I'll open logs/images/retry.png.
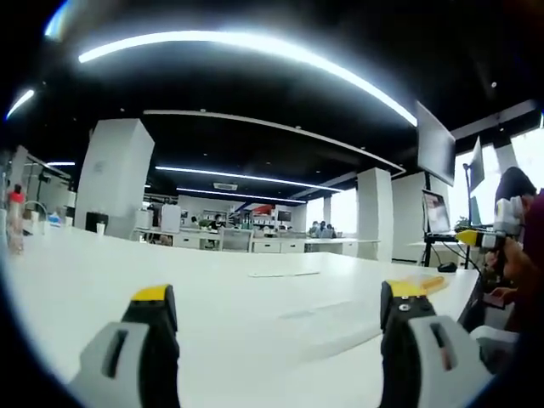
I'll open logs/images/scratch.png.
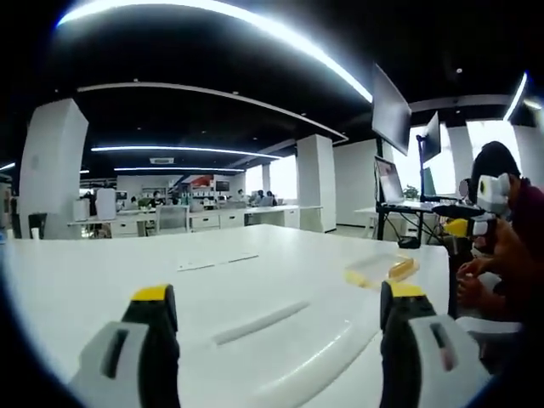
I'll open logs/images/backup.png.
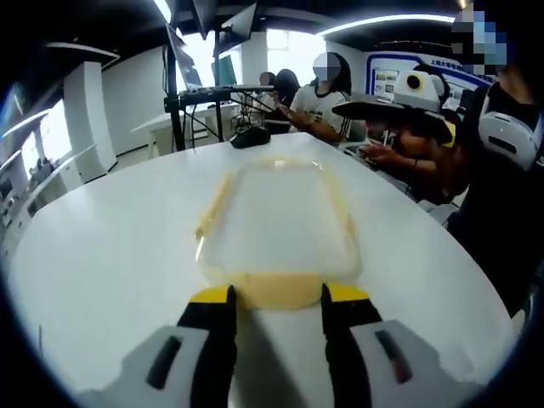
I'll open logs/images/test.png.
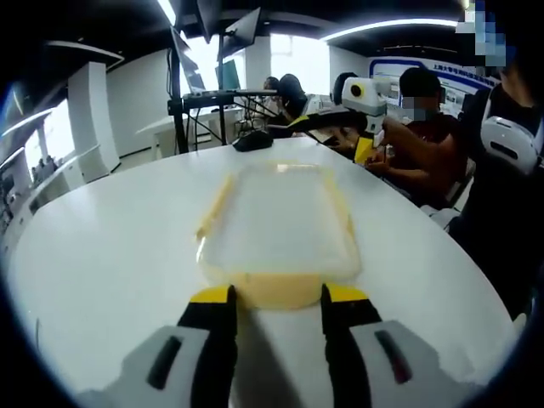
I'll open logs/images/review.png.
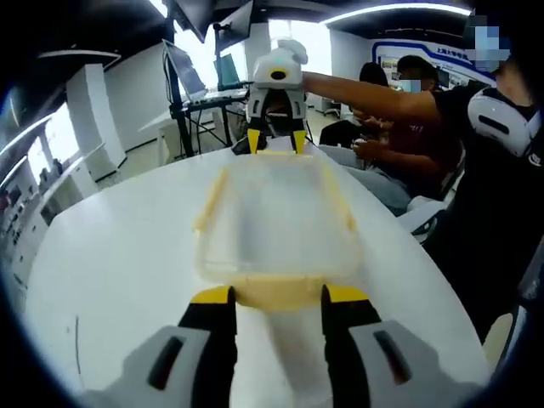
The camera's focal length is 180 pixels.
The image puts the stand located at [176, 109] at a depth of 1.7 feet.
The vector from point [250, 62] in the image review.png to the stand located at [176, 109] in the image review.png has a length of 14.5 feet.
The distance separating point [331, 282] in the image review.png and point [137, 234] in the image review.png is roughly 1.1 feet.
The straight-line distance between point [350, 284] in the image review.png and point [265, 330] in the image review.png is 0.3 feet.
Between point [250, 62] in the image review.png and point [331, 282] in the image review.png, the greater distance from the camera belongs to point [250, 62] in the image review.png.
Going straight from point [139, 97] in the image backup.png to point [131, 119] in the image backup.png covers 1.9 feet.
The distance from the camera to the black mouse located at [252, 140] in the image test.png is 1.3 feet.
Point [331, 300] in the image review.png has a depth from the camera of 0.3 feet.
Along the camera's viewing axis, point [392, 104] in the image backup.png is 0.7 feet out.
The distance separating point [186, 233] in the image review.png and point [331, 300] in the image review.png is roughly 0.8 feet.
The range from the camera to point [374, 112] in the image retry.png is 7.9 feet.
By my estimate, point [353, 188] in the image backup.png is 0.8 feet from the camera.
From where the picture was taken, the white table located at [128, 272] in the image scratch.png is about 1.2 feet away.
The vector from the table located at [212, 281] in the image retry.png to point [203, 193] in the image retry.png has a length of 17.2 feet.
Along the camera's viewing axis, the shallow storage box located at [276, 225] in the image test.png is 0.6 feet out.
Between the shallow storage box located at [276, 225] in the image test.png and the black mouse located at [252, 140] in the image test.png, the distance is 0.9 feet.
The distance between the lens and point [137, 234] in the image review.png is 0.8 feet.
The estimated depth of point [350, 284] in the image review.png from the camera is 0.6 feet.
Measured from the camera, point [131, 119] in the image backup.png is 9.8 feet away.
